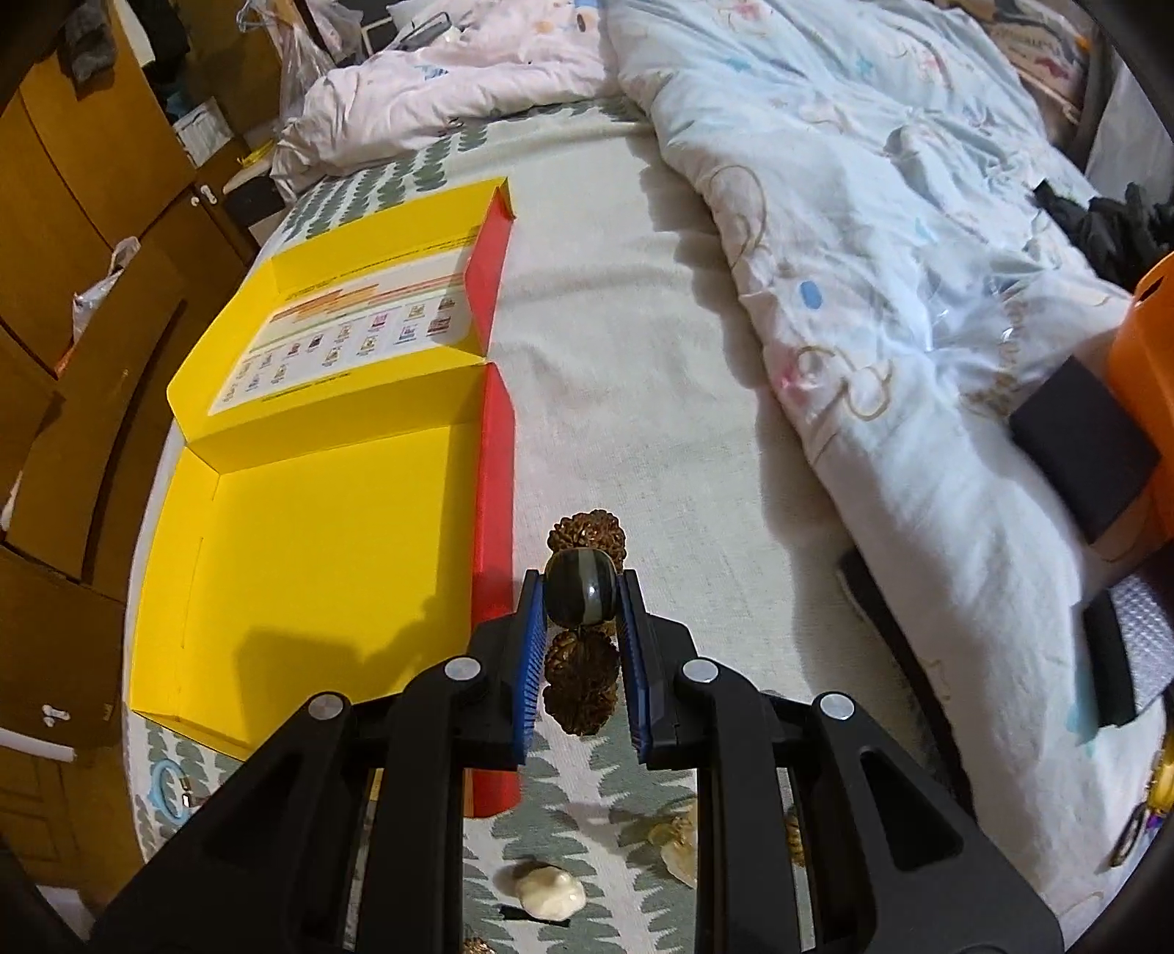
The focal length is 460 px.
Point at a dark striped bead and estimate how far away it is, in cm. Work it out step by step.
Location: (580, 599)
Edge pixels: (581, 548), (581, 627)
Size in the image = 627 - 548 = 79 px
True size ≈ 1.9 cm
Distance = focal length × true size / size in the image = 460 × 1.9 / 79 = 11.1 cm
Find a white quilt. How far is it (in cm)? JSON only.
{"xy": [880, 257], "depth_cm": 24.8}
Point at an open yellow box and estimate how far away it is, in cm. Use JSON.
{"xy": [316, 557], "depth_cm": 28.3}
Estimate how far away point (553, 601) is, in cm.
10.6
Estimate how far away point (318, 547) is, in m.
0.29
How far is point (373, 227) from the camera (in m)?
0.42
